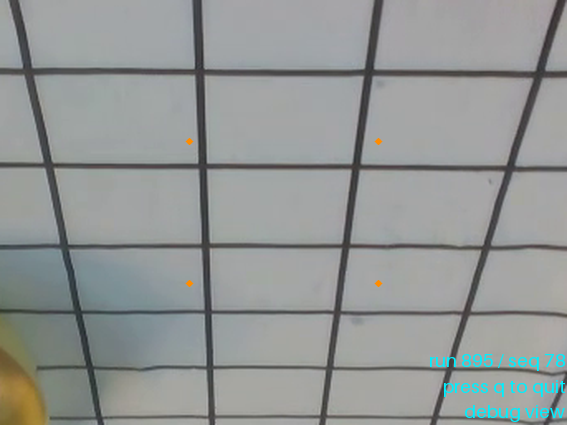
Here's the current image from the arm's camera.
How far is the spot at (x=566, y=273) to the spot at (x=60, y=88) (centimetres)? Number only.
19.1
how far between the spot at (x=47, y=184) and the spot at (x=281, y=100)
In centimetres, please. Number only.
8.2
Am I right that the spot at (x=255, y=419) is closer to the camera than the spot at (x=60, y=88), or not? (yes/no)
No.
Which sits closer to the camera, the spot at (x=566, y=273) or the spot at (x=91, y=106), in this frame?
spot at (x=91, y=106)
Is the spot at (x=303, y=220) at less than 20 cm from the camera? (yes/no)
No.
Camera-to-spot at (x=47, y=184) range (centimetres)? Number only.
31.7
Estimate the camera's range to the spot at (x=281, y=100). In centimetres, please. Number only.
29.4
